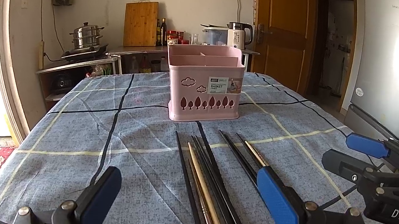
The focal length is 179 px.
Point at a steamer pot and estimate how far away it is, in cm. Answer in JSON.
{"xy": [86, 35], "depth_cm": 114.7}
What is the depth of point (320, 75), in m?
2.661
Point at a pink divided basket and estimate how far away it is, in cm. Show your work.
Location: (205, 84)
Edge pixels: (170, 83), (242, 82)
Span in the image = sqrt((242 - 170)**2 + (83 - 82)**2) = 72 px
True span ~ 14.1 cm
Depth = focal length * true span / span in the image = 179 * 14.1 / 72 = 35.1 cm
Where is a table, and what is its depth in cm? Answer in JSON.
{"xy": [75, 150], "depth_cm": 25.0}
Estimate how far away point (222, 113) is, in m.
0.365
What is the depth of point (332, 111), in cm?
217.1
